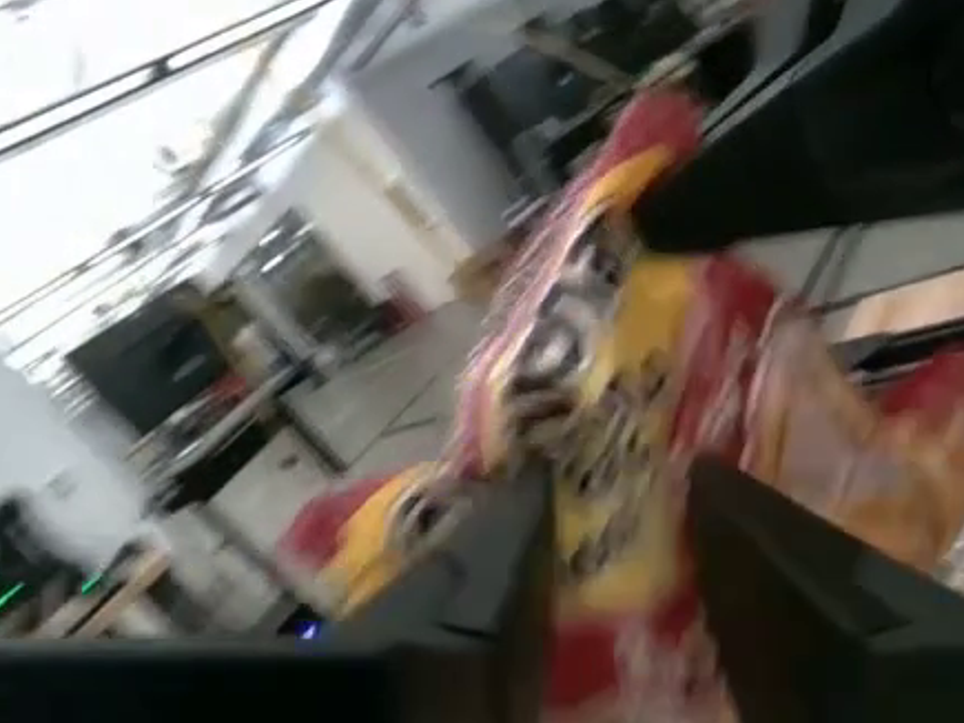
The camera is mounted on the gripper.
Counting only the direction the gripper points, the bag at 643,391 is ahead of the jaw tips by 14 millimetres.
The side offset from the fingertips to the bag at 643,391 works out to 6 millimetres to the right.
